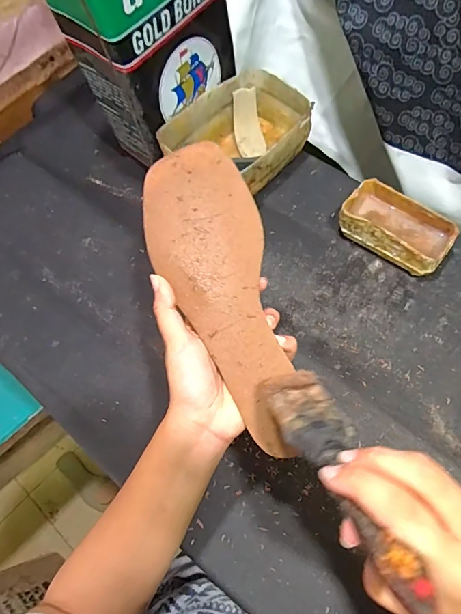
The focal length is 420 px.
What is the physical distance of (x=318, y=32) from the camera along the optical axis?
2.265ft

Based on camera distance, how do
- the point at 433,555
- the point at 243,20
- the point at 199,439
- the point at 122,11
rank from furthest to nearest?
1. the point at 243,20
2. the point at 122,11
3. the point at 199,439
4. the point at 433,555

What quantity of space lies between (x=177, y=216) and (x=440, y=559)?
0.27 meters

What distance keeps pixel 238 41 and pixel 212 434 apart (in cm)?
59.9

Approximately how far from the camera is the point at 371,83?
593 millimetres

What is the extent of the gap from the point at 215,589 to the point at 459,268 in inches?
17.26

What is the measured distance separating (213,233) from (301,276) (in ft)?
0.77

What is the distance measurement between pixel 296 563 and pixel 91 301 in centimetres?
37.1

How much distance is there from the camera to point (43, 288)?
53.8 centimetres

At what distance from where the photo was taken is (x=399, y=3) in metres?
0.53

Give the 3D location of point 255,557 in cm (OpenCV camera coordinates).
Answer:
(2.3, 23.3, 36.9)

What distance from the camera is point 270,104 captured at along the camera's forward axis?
1.941ft

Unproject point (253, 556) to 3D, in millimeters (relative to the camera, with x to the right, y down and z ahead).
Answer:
(21, 232, 369)

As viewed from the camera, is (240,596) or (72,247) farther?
(72,247)

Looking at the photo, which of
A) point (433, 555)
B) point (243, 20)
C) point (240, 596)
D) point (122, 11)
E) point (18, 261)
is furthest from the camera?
point (243, 20)

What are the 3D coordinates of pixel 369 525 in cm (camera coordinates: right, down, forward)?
(6.4, 10.2, 18.1)

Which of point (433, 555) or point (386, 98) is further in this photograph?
point (386, 98)

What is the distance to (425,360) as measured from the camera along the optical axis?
1.494 feet

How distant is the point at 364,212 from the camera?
51.6 cm

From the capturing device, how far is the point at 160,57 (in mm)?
481

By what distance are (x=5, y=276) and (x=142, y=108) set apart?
0.860 feet

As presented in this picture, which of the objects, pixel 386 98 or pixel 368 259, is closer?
pixel 368 259

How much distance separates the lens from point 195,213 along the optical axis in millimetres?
326
